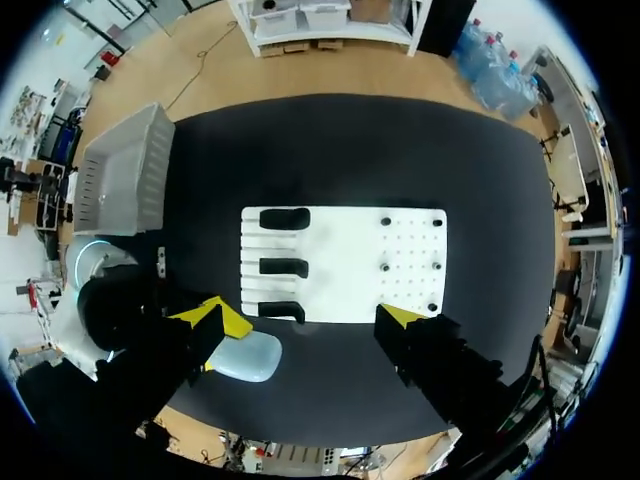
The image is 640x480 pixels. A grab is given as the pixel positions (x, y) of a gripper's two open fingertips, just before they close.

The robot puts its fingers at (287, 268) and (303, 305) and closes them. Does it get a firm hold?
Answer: No

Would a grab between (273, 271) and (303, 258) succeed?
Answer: No

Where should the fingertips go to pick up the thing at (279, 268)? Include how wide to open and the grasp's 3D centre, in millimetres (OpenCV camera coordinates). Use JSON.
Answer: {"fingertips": [[286, 280], [287, 249]], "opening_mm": 41, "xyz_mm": [-27, 42, 274]}

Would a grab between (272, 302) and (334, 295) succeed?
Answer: No

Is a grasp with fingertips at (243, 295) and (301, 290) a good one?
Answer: No

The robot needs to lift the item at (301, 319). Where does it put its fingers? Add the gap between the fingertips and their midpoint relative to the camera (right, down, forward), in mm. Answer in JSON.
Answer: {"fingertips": [[283, 320], [284, 293]], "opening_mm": 39, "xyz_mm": [-31, 100, 271]}

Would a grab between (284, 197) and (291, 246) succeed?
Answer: Yes

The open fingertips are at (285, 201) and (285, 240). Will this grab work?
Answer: Yes

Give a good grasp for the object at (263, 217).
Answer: [[286, 238], [287, 203]]

